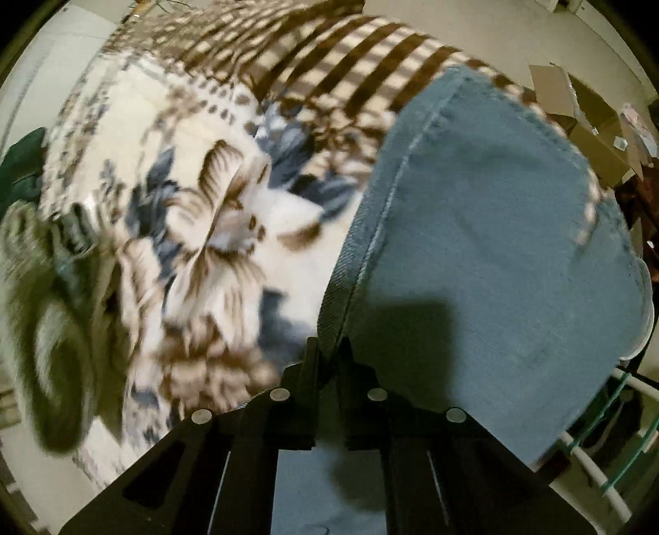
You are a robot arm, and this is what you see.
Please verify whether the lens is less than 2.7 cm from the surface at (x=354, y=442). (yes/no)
no
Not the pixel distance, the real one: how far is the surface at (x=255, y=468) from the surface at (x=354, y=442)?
That's roughly 3.1 cm.
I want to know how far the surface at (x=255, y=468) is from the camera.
Close to 4.9 cm.
